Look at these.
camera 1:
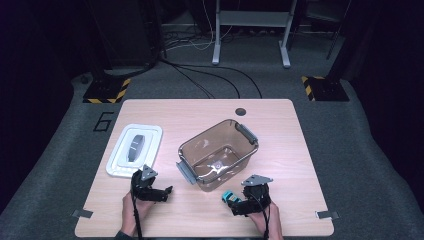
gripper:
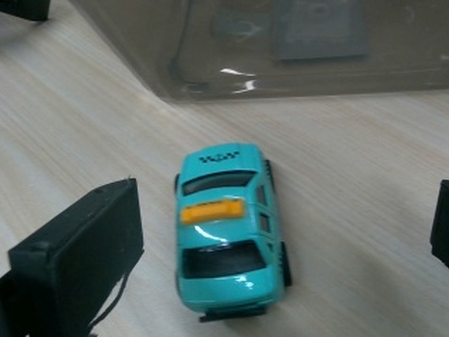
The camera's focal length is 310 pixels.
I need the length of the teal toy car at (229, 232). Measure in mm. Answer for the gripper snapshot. 64
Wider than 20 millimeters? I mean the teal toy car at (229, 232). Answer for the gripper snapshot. Yep.
